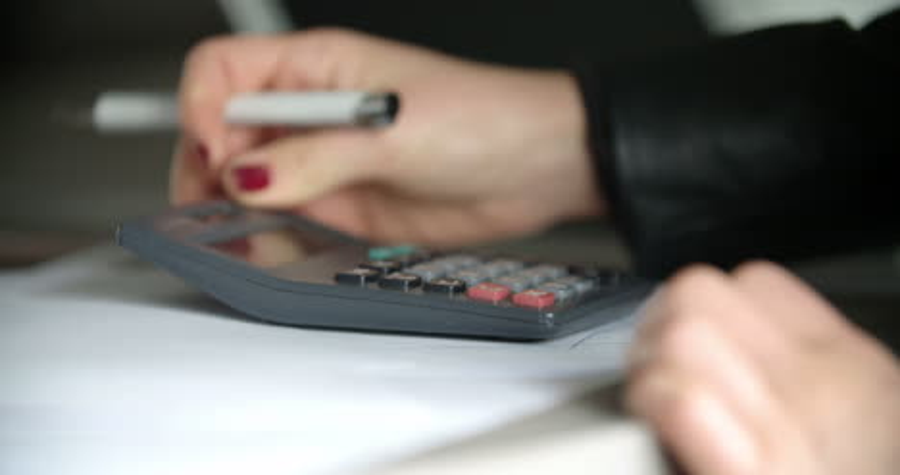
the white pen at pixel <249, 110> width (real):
0.01 metres.
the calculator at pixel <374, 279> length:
0.14 metres.
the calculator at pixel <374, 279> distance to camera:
0.36 metres.
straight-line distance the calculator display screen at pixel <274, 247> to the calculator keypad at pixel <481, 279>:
0.07 metres.
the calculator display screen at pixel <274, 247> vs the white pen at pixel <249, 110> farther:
The white pen.
